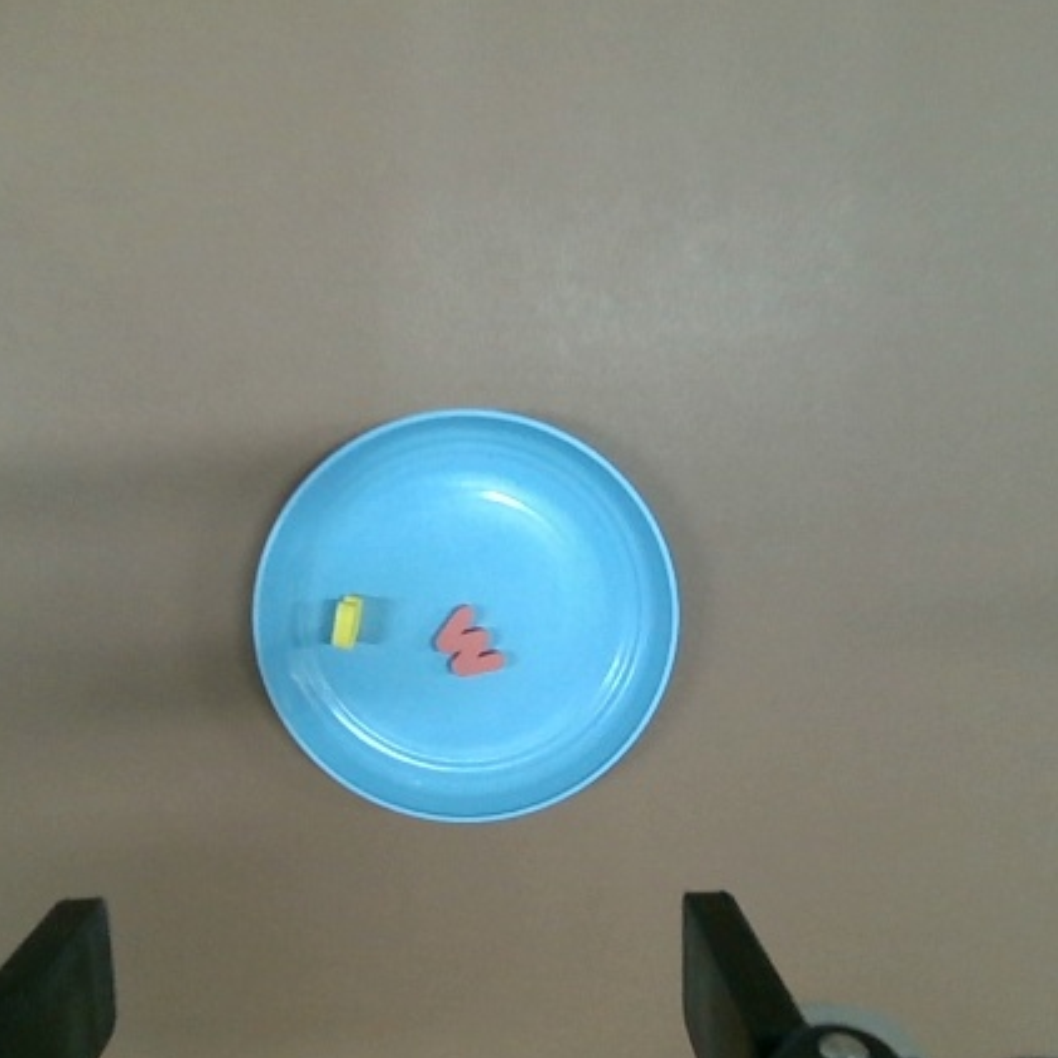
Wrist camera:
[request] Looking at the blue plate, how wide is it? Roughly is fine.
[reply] 198 mm
